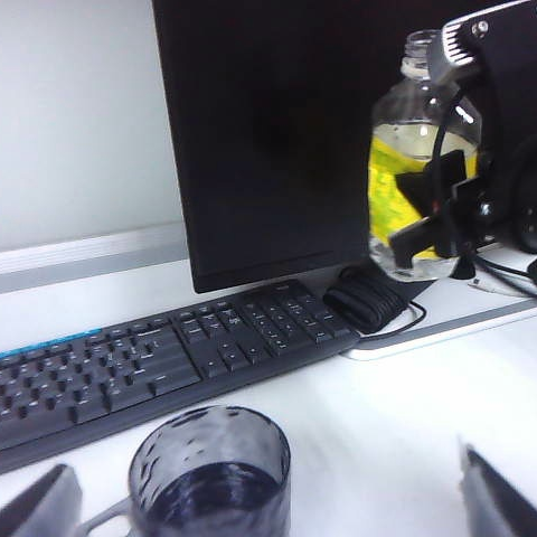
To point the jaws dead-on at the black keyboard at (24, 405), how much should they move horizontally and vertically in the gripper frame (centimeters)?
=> left 21.5 cm and down 19.9 cm
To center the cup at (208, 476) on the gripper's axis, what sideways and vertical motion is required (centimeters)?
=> left 5.3 cm and down 16.2 cm
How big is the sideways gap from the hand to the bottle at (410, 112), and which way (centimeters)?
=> right 6.4 cm
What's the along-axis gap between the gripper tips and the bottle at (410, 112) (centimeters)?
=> roughly 25.6 cm
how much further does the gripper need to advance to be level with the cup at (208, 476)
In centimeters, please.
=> roughly 13.1 cm
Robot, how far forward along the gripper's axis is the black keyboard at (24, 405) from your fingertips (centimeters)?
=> roughly 22.3 cm
